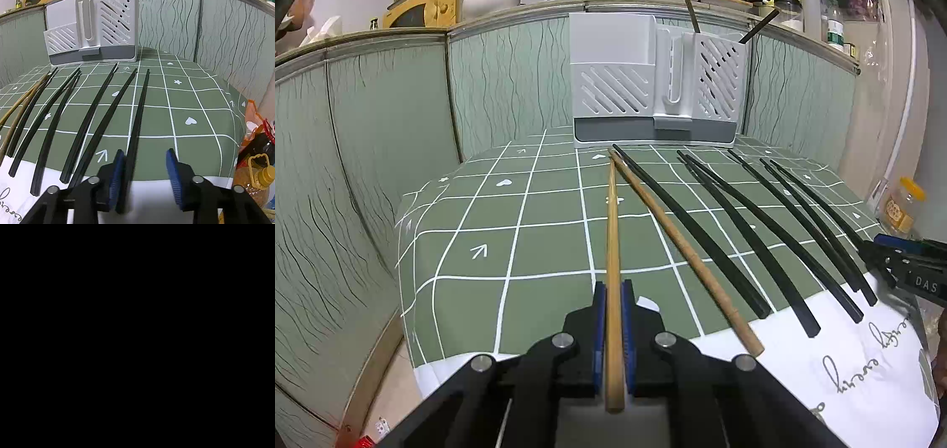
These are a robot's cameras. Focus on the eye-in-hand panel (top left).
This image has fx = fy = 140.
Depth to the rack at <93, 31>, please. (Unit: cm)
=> 27.3 cm
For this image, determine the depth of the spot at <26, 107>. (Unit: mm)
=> 191 mm
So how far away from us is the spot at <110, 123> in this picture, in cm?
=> 16.1 cm
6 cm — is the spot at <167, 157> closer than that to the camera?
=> Nope
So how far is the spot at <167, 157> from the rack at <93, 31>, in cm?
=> 30.2 cm
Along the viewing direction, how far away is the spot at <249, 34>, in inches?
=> 15.4 in
